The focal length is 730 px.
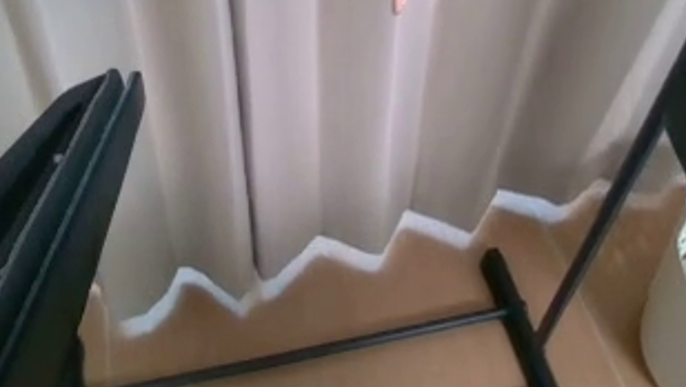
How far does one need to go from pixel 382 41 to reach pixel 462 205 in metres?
0.481

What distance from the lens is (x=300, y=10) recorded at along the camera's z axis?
2.859 feet

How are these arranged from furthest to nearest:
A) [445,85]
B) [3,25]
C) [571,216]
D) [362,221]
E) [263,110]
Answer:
[571,216]
[362,221]
[445,85]
[263,110]
[3,25]

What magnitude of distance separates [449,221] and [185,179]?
519 millimetres

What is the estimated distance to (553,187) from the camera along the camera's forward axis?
1.369 metres

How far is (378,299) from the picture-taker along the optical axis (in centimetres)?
133.5

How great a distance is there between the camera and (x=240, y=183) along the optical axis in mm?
1038

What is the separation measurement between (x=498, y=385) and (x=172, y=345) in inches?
21.85

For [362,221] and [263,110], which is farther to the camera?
[362,221]

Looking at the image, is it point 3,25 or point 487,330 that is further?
point 487,330

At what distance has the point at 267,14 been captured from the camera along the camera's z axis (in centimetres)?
83.1

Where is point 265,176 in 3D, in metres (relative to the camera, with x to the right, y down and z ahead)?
(-0.114, -0.027, 1.063)

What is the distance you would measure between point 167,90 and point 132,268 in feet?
1.223

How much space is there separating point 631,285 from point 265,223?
705mm

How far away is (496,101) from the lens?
1.077 metres

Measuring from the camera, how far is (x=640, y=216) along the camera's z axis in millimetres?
1468

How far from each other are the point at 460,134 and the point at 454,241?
11.96 inches

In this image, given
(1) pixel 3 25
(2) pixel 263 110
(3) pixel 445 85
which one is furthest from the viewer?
(3) pixel 445 85

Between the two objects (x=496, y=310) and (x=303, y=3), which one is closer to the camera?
(x=303, y=3)

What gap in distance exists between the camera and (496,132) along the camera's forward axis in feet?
3.699

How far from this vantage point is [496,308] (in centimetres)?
131.2

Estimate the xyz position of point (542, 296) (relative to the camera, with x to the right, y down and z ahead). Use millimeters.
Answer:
(366, 186, 1350)

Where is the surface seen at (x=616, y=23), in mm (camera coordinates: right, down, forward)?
(395, -247, 1026)
